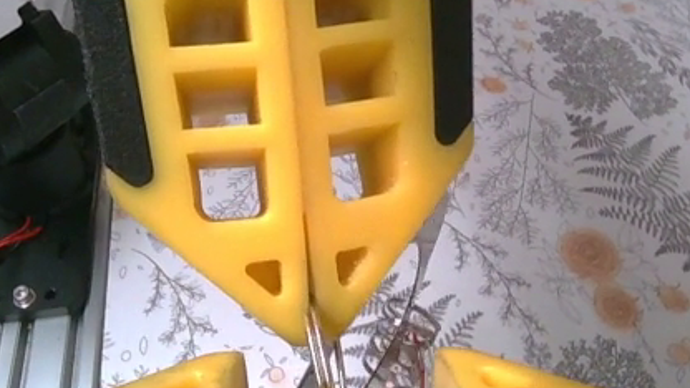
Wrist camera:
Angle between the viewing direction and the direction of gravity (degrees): 39
